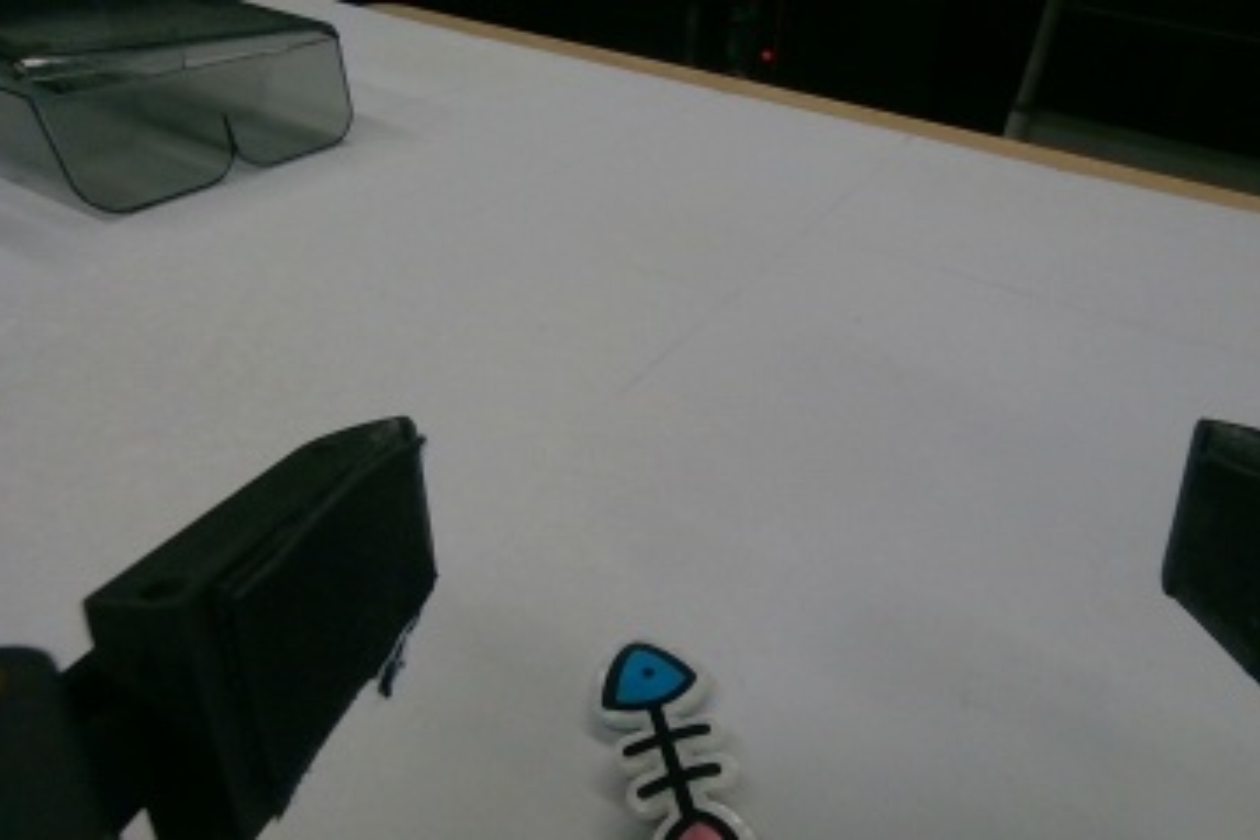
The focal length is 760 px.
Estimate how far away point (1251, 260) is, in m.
0.32
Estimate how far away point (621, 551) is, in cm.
17.2
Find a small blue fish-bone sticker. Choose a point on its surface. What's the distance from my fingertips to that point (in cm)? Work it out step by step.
Where the fingertips would meet: pixel (793, 463), depth ≈ 11.2 cm
Small blue fish-bone sticker: pixel (649, 677), depth ≈ 14.3 cm
Forward = object depth - fingertip depth = 14.3 - 11.2 = 3.1 cm
Right of the fingertips ≈ -2.5 cm
Down from the fingertips ≈ 4.2 cm
Distance = √(forward² + right² + down²) = √(3.1² + (-2.5)² + 4.2²) = 5.8 cm
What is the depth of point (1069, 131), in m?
1.54
